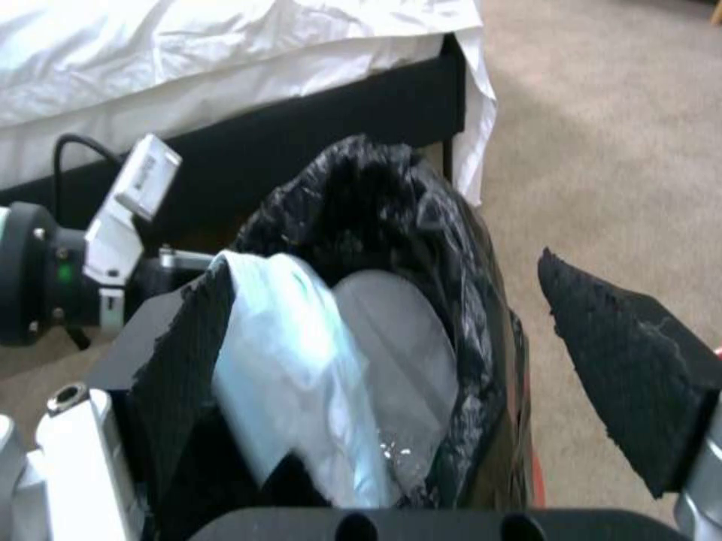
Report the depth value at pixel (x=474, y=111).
About 34.2 in.
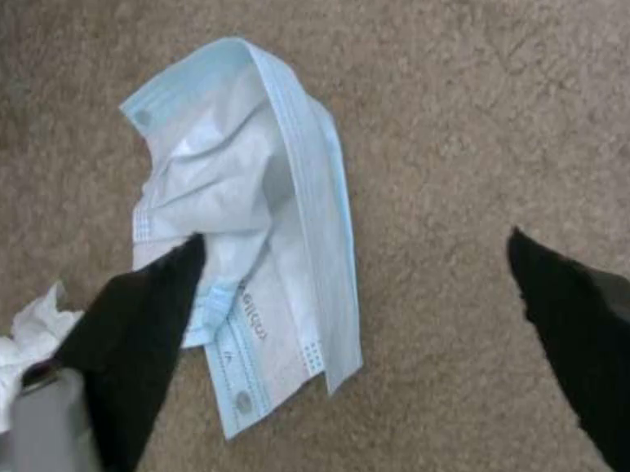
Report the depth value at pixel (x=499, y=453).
About 5.7 in.
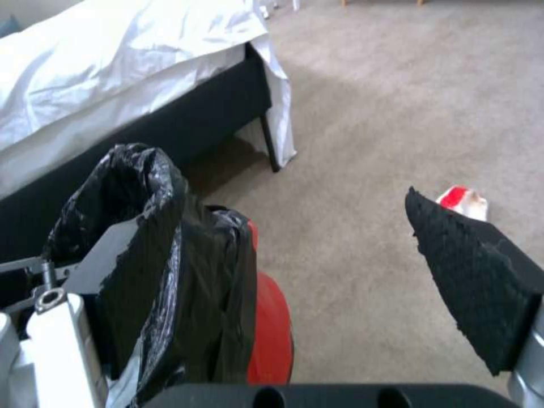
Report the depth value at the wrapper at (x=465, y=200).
About 26.3 in.
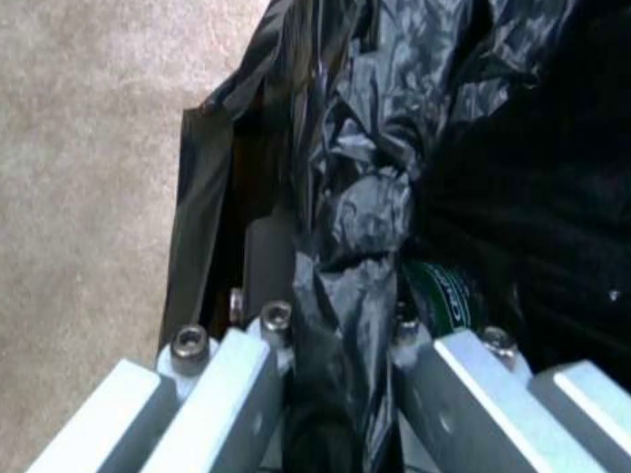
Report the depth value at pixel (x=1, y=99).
About 16.0 in.
